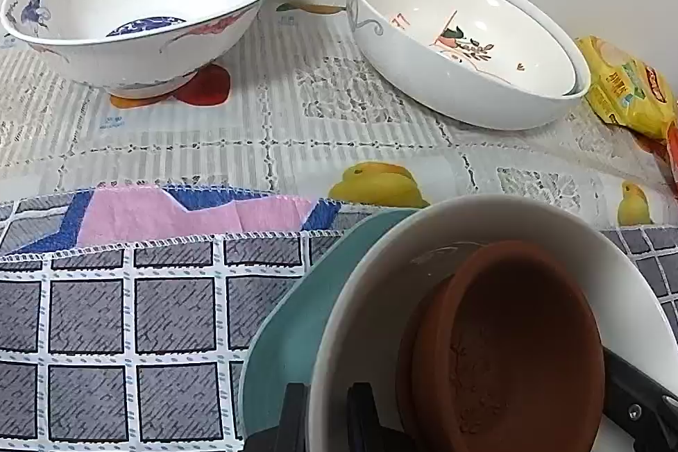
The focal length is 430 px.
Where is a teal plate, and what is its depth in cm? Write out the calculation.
Location: (284, 349)
Edges: (242, 422), (371, 216)
Apparent span = sqrt((371 - 242)^2 + (422 - 216)^2) = 243 px
Real span ≈ 9.5 cm
Distance from the camera = focal length * real span / apparent span = 430 * 9.5 / 243 = 16.8 cm
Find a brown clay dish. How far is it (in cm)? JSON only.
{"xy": [504, 396], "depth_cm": 12.2}
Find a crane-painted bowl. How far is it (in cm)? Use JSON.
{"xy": [134, 7], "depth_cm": 24.8}
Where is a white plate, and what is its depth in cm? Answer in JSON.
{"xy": [393, 277], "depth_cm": 10.9}
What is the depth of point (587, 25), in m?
0.364
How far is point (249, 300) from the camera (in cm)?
19.3
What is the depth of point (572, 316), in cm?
11.6
